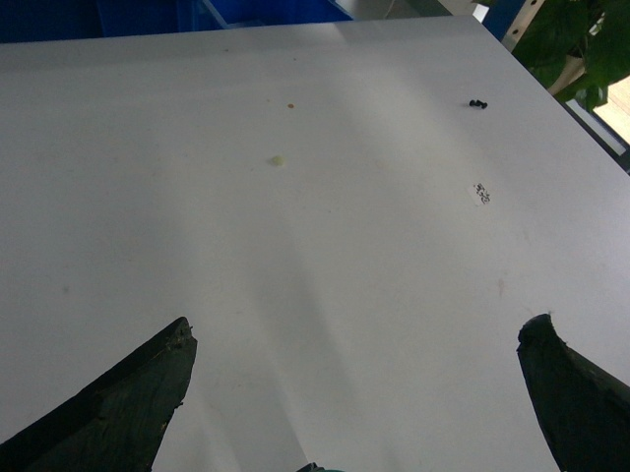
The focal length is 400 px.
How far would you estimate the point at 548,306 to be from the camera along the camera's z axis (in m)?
0.259

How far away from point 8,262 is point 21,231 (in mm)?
19

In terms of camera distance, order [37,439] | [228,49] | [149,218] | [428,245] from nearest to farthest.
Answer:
[37,439] < [149,218] < [428,245] < [228,49]

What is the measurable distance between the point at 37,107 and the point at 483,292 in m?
0.319

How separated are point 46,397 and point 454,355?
0.207 m

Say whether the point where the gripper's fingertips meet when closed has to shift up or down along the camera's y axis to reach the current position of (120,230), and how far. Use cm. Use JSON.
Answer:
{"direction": "up", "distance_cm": 2.9}

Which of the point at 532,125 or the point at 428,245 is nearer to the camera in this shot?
the point at 428,245

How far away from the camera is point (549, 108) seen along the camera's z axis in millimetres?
389

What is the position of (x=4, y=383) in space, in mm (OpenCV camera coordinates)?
(-144, 65, 176)

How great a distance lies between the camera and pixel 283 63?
0.341m

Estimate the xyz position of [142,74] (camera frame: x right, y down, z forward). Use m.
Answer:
(-0.137, -0.128, 0.298)

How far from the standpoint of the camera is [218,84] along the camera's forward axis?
30.9 centimetres

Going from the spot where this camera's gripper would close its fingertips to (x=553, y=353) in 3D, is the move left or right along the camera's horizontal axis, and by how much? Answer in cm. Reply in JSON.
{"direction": "right", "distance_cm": 4.2}

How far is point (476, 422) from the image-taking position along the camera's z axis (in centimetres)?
20.8

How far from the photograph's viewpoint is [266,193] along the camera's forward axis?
0.853ft

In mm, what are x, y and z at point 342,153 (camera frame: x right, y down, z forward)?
(14, -66, 294)

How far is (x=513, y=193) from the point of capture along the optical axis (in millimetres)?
310

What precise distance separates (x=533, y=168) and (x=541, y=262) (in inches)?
3.78

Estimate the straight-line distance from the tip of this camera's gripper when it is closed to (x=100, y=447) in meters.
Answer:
0.060

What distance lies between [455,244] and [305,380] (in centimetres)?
13.8

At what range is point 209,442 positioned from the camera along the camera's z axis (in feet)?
0.588

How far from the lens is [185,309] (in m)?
0.209

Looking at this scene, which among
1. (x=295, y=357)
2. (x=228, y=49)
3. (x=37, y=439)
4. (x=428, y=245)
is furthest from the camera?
(x=228, y=49)

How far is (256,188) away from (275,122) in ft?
0.221

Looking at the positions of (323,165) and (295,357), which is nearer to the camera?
(295,357)

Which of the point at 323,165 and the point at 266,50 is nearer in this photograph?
the point at 323,165

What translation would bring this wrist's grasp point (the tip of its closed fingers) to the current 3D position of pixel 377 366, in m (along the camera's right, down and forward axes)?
(0.021, 0.045, 0.112)
